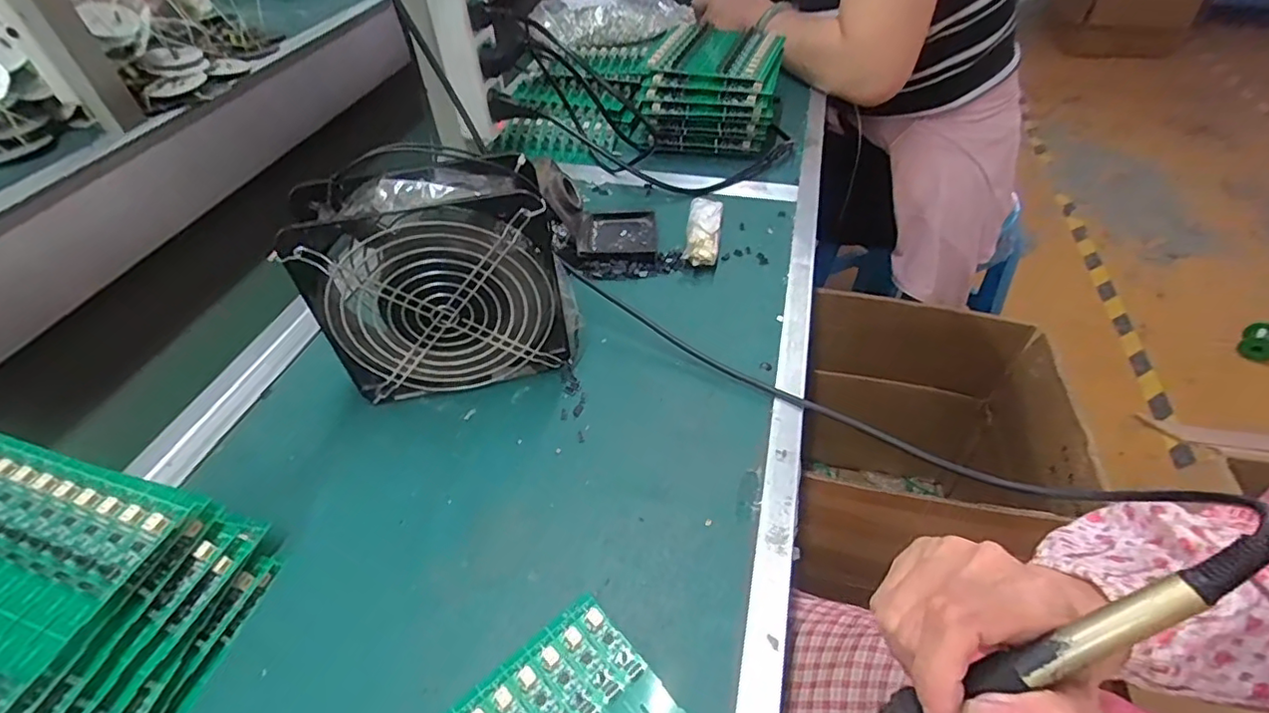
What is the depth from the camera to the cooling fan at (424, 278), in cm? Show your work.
Opposite edges: (272, 259), (546, 206)
True size across the view: about 18.6 cm
Size in the image = sqrt((546 - 272)^2 + (259 - 206)^2) = 279 px
Focal length: about 580 px
Depth = focal length * true size / size in the image = 580 * 18.6 / 279 = 38.7 cm
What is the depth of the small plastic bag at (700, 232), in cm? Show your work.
Opposite edges: (709, 198), (698, 267)
True size across the view: about 6.4 cm
Size in the image = sqrt((709 - 698)^2 + (267 - 198)^2) = 70 px
Depth = focal length * true size / size in the image = 580 * 6.4 / 70 = 53.0 cm
